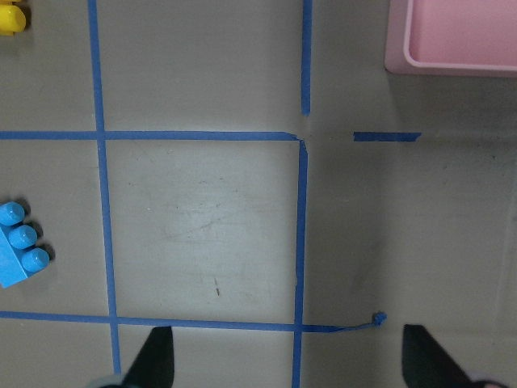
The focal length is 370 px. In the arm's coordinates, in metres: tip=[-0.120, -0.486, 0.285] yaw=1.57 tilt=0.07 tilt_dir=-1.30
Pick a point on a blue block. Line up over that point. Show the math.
Blue block: pixel (18, 254)
Where the gripper would land: (288, 211)
Error right in the picture ≈ -0.326 m
Error up in the picture ≈ -0.043 m
Picture right, in the arm's axes = (cos(yaw), sin(yaw)) = (cos(1.57), sin(1.57)) = (0.001, 1.000)
Picture up, in the arm's axes = (-sin(yaw), cos(yaw)) = (-1.000, 0.001)
Move = error right · picture right + error up · picture up = -0.326 · (0.001, 1.000) + (-0.043) · (-1.000, 0.001) = (0.043, -0.326) m
Goal = tip + move = (-0.120, -0.486) + (0.043, -0.326) = (-0.077, -0.812) m
Length of the move = √(0.043² + (-0.326)²) = 0.329 m
Lined up already (within 0.02 m)? 0.329 ≥ 0.02, so no
